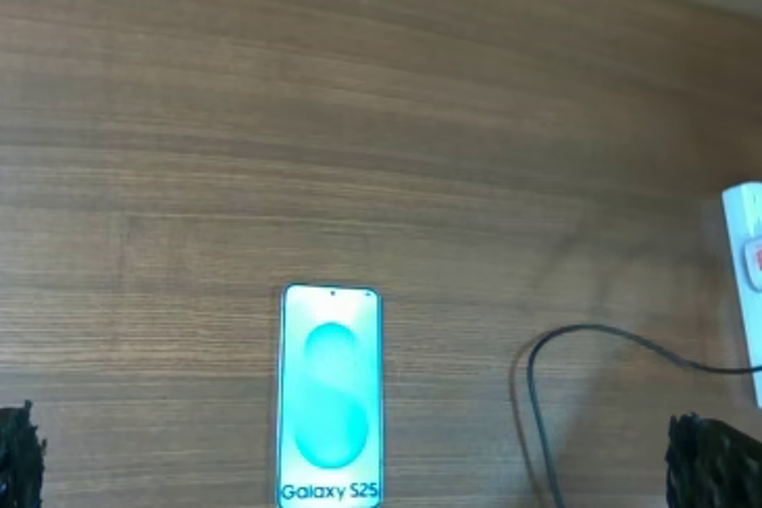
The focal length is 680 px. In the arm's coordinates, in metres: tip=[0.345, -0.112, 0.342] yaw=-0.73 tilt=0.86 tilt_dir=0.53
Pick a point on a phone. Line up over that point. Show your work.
Phone: at (332, 340)
Where the gripper would land: (170, 454)
Offset right in the picture ≈ 0.099 m
Offset up in the picture ≈ 0.074 m
Picture right, in the arm's axes = (cos(yaw), sin(yaw)) = (cos(-0.73), sin(-0.73)) = (0.745, -0.667)
Picture up, in the arm's axes = (-sin(yaw), cos(yaw)) = (0.667, 0.745)
Move = offset right × picture right + offset up × picture up = 0.099 × (0.745, -0.667) + 0.074 × (0.667, 0.745) = (0.123, -0.011) m
Goal = tip + move = (0.345, -0.112) + (0.123, -0.011) = (0.468, -0.123) m
Length of the move = √(0.123² + (-0.011)²) = 0.123 m
Lined up to begin with (within 0.02 m)? 0.123 ≥ 0.02, so no
